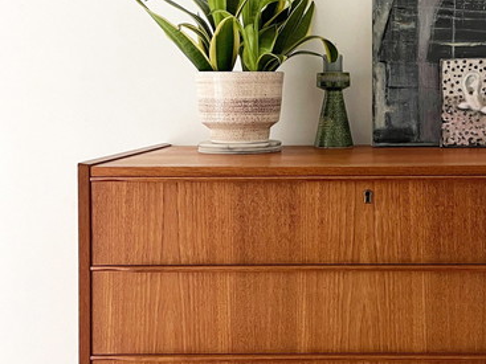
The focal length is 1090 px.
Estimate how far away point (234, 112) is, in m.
2.06
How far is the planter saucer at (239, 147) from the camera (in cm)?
206.8
